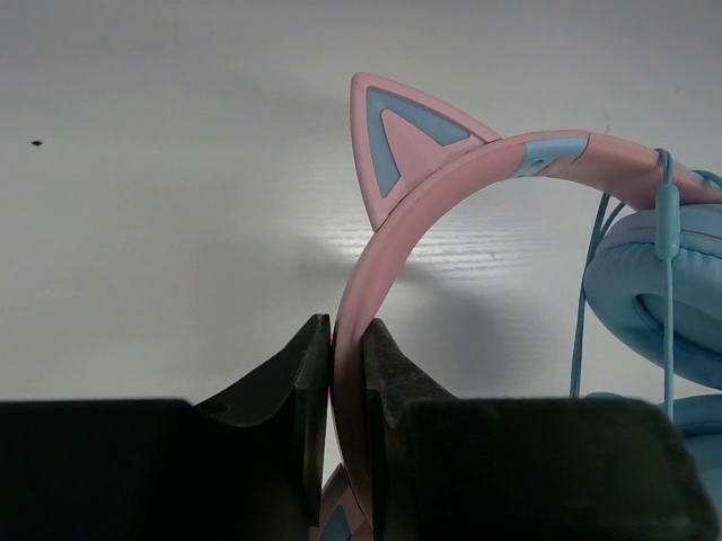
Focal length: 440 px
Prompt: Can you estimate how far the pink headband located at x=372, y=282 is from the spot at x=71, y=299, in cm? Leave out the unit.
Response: 18.8

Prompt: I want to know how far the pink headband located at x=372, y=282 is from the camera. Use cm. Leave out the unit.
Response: 12.9

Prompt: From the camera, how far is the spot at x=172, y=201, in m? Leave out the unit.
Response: 0.248

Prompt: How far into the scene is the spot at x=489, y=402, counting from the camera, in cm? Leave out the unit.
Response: 3.4

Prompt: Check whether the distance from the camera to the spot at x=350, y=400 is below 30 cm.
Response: Yes

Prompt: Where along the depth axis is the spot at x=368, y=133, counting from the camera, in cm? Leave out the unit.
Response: 13.6

